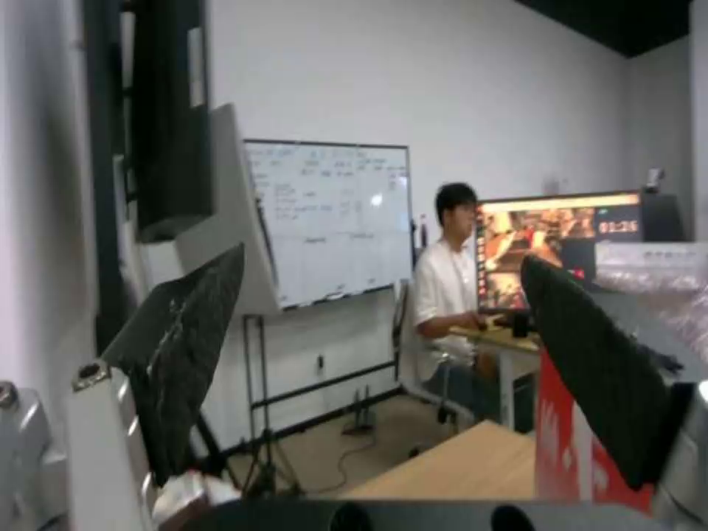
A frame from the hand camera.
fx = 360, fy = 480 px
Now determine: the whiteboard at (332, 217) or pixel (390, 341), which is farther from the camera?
Pixel (390, 341) is the more distant one.
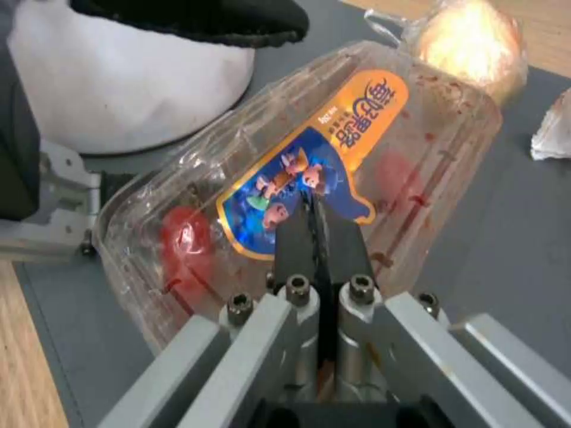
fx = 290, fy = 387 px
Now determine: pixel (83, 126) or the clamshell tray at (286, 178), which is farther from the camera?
Pixel (83, 126) is the more distant one.
